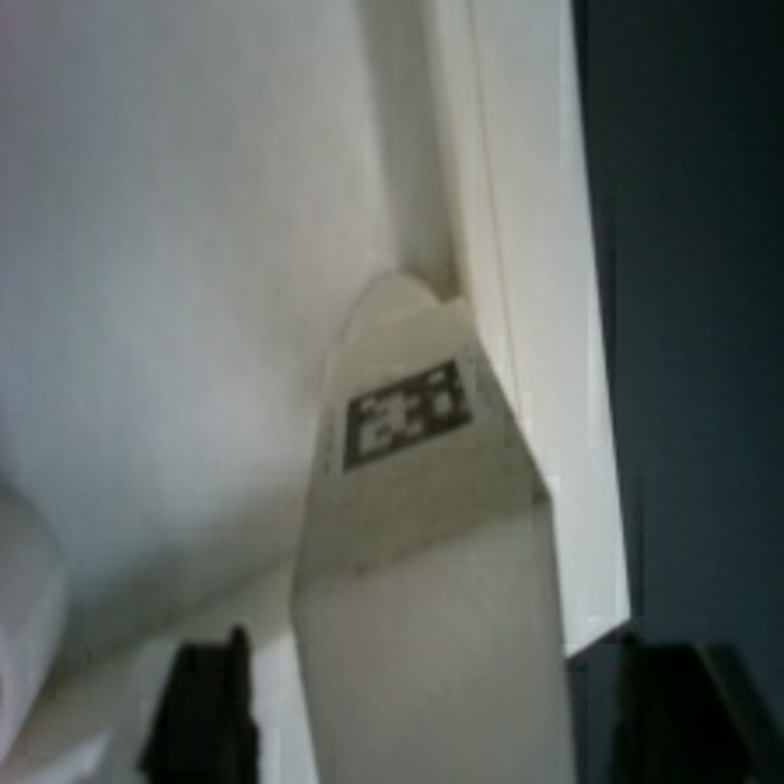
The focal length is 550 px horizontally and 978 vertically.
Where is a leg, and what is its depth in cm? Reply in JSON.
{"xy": [414, 526], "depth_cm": 6.7}
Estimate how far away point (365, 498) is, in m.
0.07
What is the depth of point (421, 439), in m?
0.08
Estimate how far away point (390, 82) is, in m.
0.14
